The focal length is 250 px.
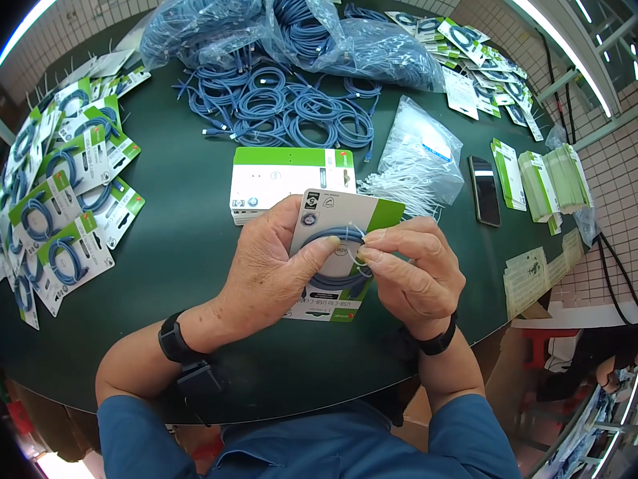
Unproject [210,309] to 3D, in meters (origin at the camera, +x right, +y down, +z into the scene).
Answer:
(-0.098, 0.063, 0.199)

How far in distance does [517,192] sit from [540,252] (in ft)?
0.582

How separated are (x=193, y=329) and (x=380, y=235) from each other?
18.4 centimetres

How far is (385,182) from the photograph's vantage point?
0.382 m

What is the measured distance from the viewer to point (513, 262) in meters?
0.427

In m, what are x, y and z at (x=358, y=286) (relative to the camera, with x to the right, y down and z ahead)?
(0.046, 0.055, 0.279)

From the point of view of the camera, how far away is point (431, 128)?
16.56 inches

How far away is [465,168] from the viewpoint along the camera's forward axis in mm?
459

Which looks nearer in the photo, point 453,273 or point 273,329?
point 453,273

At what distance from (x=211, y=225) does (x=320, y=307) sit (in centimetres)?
18.6

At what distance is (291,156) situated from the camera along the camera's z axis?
0.349 metres

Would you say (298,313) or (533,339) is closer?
(298,313)

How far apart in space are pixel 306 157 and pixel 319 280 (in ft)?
0.628

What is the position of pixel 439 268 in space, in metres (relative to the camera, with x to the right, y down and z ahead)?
(0.096, 0.023, 0.179)

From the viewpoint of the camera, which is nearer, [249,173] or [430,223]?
[430,223]

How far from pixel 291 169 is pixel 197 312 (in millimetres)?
232

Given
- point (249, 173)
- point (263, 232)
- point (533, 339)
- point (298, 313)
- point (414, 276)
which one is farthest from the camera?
point (533, 339)

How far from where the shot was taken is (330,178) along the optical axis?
0.351 m

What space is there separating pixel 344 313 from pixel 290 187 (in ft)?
0.606

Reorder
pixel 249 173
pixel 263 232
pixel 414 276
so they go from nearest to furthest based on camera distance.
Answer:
pixel 414 276 < pixel 263 232 < pixel 249 173

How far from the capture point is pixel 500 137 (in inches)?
20.15

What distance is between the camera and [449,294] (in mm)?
179

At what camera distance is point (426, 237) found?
178 millimetres
